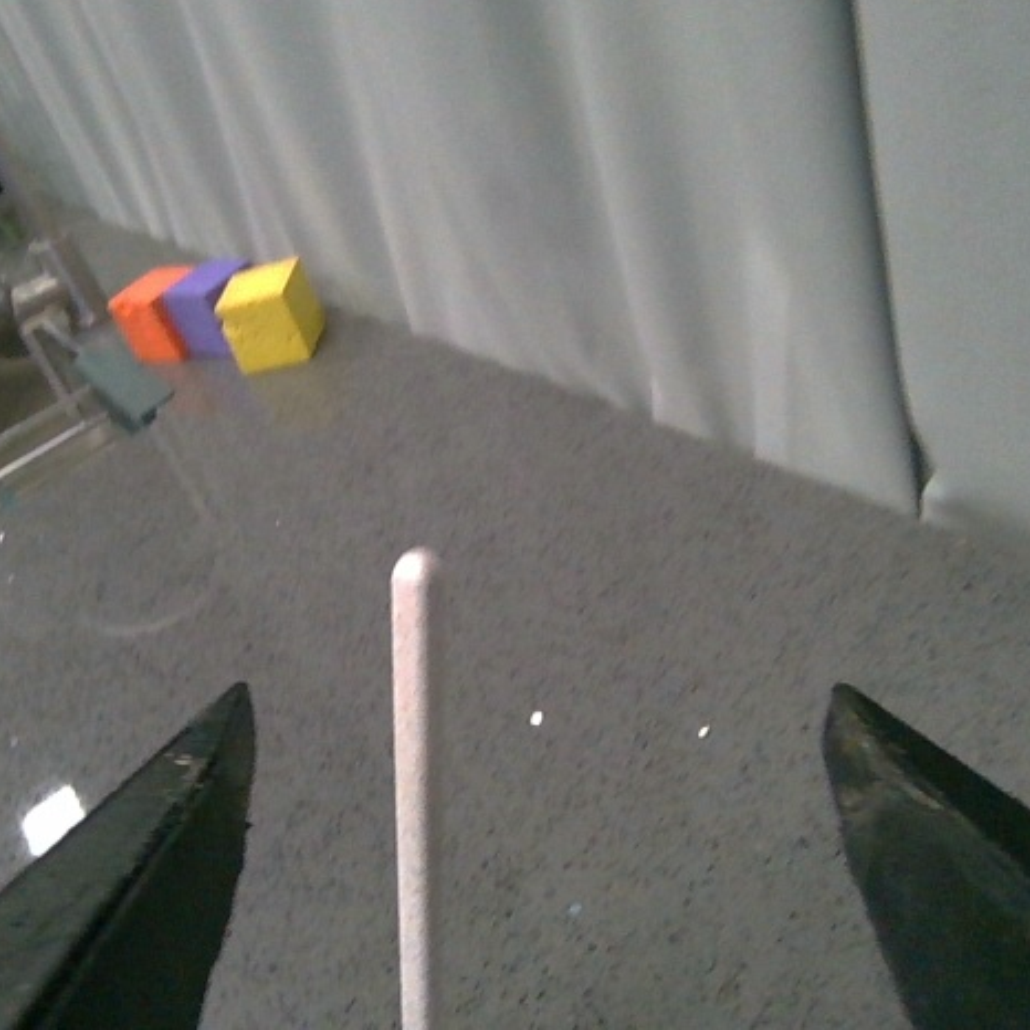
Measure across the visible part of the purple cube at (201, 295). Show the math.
Physical size: about 8.4 cm
Edge pixels: (188, 358), (210, 258)
Size in the image = sqrt((210 - 188)^2 + (358 - 258)^2) = 102 px
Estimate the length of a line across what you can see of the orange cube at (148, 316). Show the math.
Physical size: about 7.6 cm
Edge pixels: (146, 361), (151, 270)
Size in the image = sqrt((151 - 146)^2 + (361 - 270)^2) = 91 px
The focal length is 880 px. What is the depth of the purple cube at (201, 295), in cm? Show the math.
Distance = focal length * physical size / size in the image = 880 * 8.4 / 102 = 72.5 cm
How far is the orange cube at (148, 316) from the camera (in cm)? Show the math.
Distance = focal length * physical size / size in the image = 880 * 7.6 / 91 = 73.5 cm
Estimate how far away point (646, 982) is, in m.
0.275
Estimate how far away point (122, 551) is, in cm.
55.8
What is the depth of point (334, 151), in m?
0.605
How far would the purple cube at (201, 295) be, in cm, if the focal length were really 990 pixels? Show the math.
Distance = focal length * physical size / size in the image = 990 * 8.4 / 102 = 81.5 cm
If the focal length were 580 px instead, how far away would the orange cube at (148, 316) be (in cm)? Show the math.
Distance = focal length * physical size / size in the image = 580 * 7.6 / 91 = 48.4 cm
